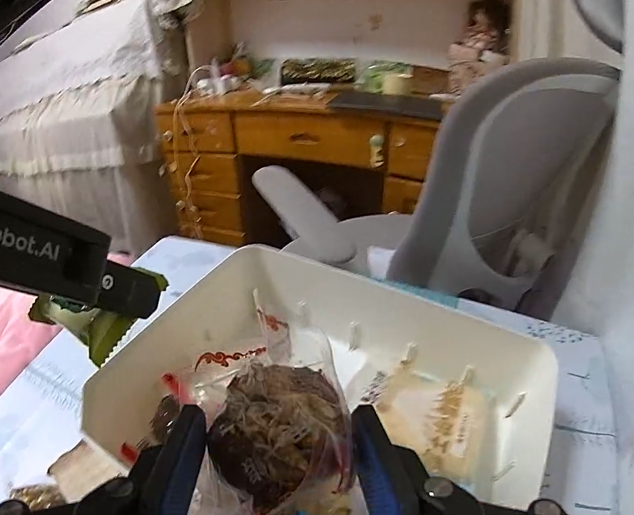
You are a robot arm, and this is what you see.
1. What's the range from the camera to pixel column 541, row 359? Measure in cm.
~25.9 centimeters.
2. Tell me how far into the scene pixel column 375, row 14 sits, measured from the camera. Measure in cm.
~122.8 centimeters.
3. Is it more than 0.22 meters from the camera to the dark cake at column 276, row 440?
No.
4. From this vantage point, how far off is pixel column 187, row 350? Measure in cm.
~32.0 centimeters.
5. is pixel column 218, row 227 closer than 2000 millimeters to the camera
Yes.
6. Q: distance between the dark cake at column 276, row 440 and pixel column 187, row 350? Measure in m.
~0.240 meters.
